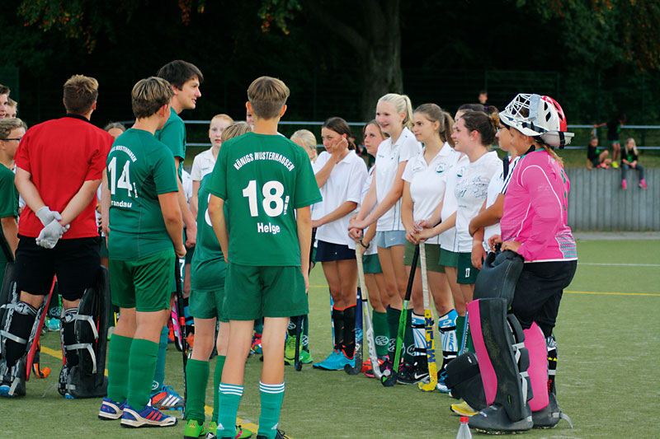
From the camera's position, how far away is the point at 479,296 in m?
10.8

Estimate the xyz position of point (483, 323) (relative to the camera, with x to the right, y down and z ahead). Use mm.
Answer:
(922, 626, 10641)

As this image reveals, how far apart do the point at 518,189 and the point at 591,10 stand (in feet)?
132

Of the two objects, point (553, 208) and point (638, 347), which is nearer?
point (553, 208)

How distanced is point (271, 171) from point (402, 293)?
16.2 ft

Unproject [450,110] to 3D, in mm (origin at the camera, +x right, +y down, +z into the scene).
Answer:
(3371, -3058, 49594)

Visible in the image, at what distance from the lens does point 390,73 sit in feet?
153

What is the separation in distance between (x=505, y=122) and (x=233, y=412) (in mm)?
2804

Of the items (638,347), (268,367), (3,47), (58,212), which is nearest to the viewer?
(268,367)

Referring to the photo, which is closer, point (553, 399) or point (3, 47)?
point (553, 399)

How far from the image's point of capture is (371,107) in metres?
46.3

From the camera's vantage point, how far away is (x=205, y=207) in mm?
10484

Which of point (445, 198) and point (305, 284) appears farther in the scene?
point (445, 198)

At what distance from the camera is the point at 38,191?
12.1m

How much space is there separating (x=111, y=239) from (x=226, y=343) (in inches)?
42.2

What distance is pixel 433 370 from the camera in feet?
43.1

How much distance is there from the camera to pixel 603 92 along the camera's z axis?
52.4 m

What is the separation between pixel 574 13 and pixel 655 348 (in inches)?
1722

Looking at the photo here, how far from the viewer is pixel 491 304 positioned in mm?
10523

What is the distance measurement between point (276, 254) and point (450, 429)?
6.52 ft

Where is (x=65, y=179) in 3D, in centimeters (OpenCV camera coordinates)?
(-179, -27, 1197)

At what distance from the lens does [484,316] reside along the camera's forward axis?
34.8 feet

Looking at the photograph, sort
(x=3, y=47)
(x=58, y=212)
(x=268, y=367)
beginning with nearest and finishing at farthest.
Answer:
(x=268, y=367) < (x=58, y=212) < (x=3, y=47)
